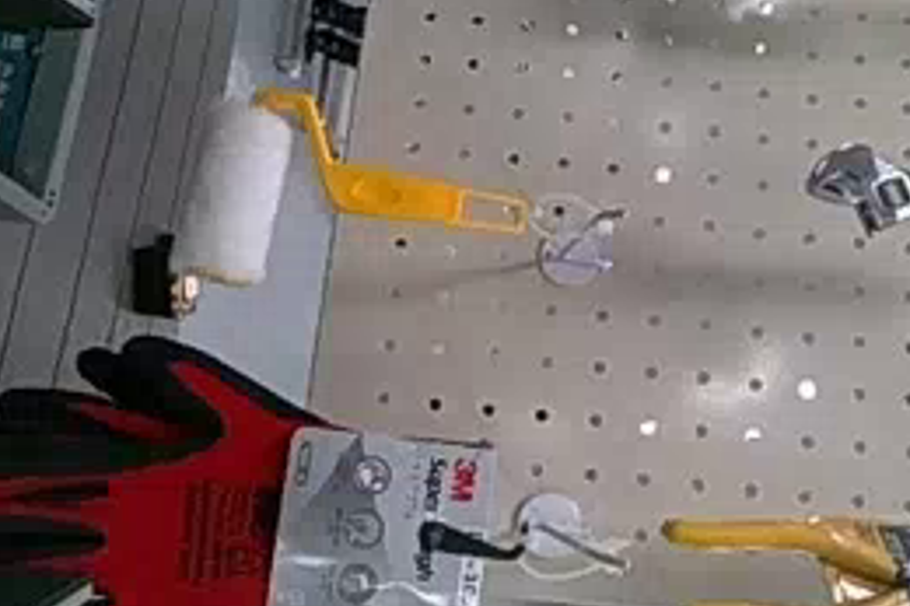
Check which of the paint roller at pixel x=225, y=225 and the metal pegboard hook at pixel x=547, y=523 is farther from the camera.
the metal pegboard hook
